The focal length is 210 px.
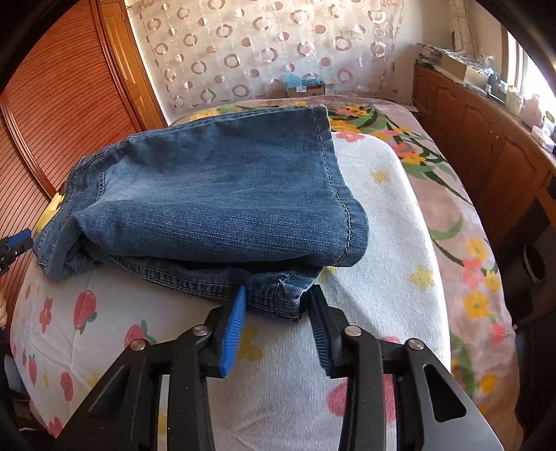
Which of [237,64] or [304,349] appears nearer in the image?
[304,349]

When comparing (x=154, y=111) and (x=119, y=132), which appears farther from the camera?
(x=154, y=111)

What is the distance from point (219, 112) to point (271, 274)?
4.236 ft

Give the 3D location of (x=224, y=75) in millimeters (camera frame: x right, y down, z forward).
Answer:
(-451, -1476, 1498)

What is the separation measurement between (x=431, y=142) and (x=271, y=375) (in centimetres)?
103.7

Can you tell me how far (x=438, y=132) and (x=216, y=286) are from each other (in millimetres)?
1778

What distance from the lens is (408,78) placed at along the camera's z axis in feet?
3.960

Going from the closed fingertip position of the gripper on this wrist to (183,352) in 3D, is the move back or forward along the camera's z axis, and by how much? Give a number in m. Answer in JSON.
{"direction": "back", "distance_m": 0.065}

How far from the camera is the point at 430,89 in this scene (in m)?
1.035

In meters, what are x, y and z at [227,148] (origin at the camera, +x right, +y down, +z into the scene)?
(-0.051, -0.099, 0.215)

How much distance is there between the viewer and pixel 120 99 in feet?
2.657

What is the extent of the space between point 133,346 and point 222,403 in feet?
0.245

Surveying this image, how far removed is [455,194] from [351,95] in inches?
57.94

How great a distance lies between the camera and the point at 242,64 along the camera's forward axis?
141.1 centimetres

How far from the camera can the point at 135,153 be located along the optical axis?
0.224 m

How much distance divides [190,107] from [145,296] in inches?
88.53

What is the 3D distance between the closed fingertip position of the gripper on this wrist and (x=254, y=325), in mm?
24

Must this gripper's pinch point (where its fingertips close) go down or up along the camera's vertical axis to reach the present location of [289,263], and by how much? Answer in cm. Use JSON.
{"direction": "up", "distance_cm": 2.3}

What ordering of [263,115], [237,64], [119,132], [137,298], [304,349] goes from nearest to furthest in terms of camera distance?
1. [304,349]
2. [137,298]
3. [263,115]
4. [119,132]
5. [237,64]

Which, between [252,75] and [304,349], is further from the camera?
[252,75]

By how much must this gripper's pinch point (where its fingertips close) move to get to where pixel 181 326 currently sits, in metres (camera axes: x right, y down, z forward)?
(-0.067, 0.024, 0.005)

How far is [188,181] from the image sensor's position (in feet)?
0.640

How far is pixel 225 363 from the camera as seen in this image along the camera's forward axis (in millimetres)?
67

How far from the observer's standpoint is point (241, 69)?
1.449m

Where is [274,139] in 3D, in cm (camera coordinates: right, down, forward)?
(0.0, -10.3, 20.6)

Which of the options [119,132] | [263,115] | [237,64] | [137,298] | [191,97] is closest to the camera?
[137,298]

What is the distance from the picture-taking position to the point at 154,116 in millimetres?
1733
